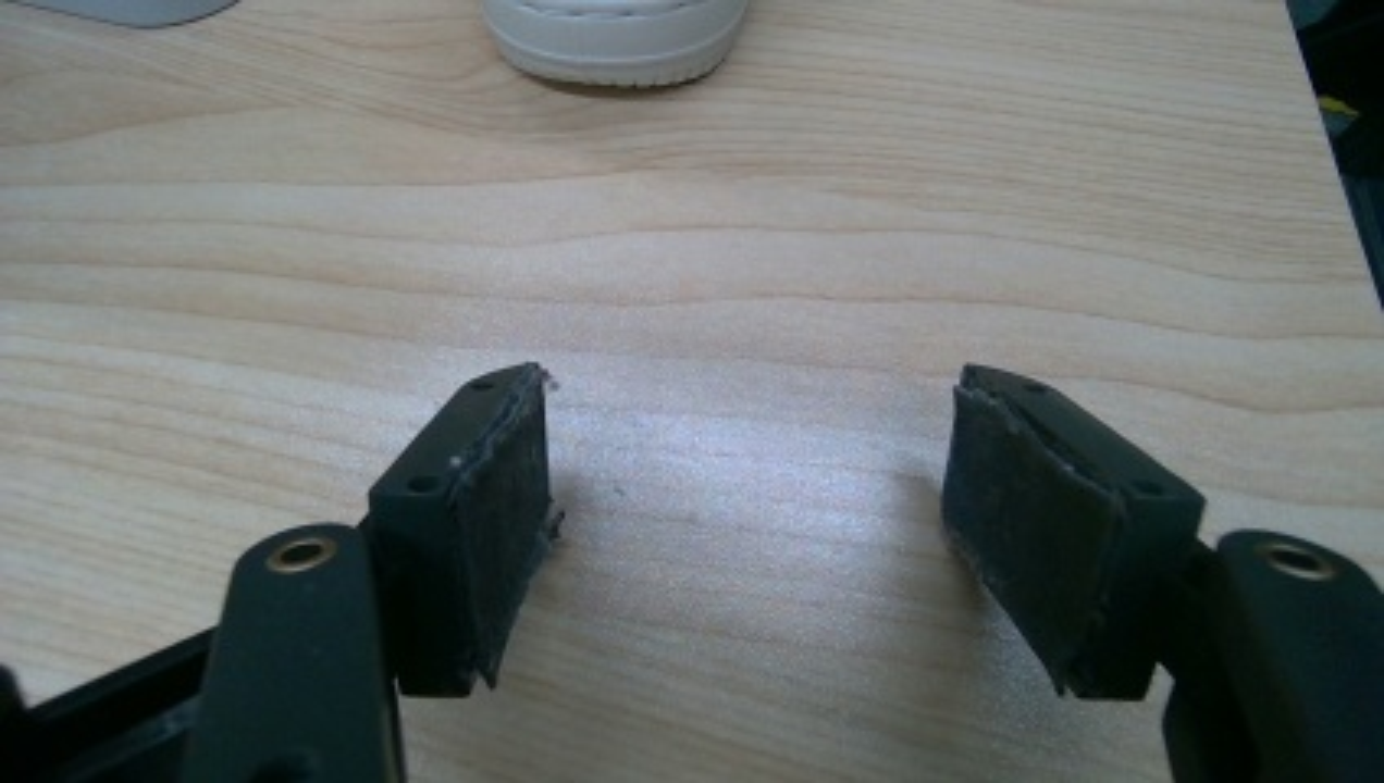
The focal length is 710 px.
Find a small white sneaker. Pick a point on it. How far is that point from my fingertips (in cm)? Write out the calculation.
Where the fingertips would meet: at (746, 432), depth: about 11.2 cm
Small white sneaker: at (592, 40), depth: about 13.9 cm
Forward = object depth - fingertip depth = 13.9 - 11.2 = 2.7 cm
Right of the fingertips: about -2.8 cm
Down from the fingertips: about -7.5 cm
Total distance = sqrt(forward^2 + right^2 + down^2) = sqrt(2.7^2 + (-2.8)^2 + (-7.5)^2) = 8.4 cm
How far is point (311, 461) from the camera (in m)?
0.111
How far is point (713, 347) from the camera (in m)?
0.121
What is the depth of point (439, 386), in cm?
11.7
